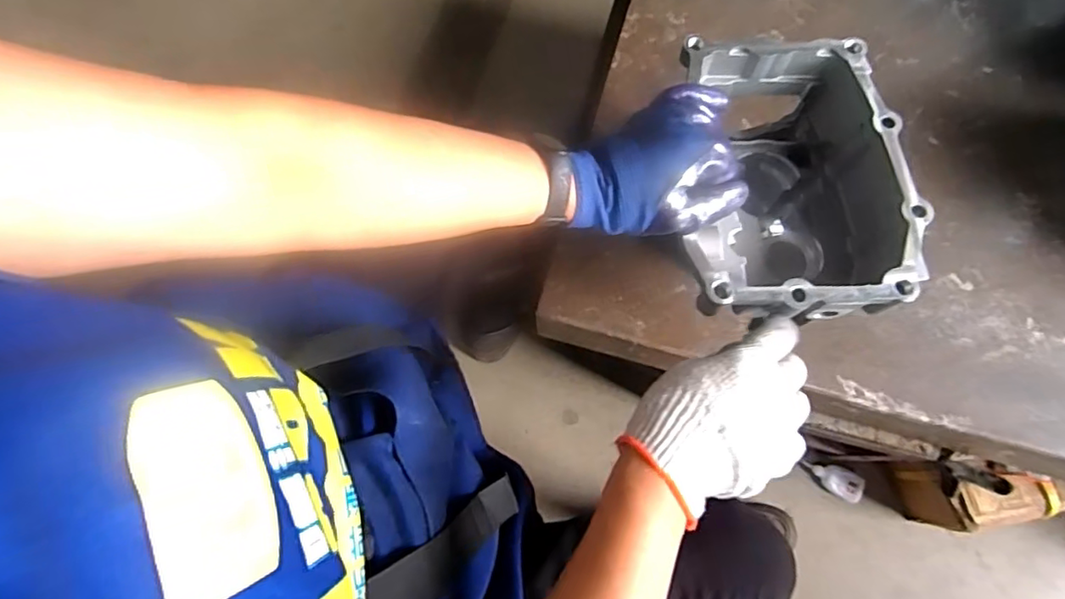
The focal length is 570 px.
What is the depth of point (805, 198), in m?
0.44
